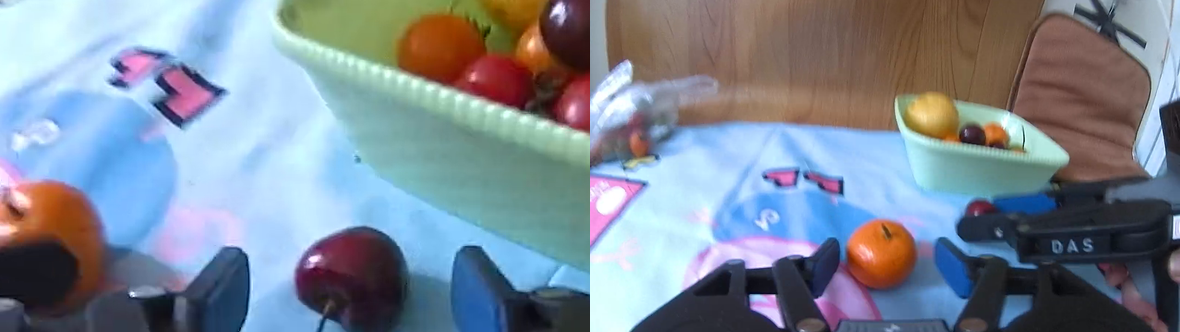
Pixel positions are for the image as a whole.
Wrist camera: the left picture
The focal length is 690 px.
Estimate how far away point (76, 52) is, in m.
0.33
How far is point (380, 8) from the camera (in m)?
0.24
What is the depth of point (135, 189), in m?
0.23
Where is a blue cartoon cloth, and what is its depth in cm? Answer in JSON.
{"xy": [143, 153], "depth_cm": 24.5}
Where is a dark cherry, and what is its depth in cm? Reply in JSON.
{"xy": [351, 278], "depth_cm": 14.8}
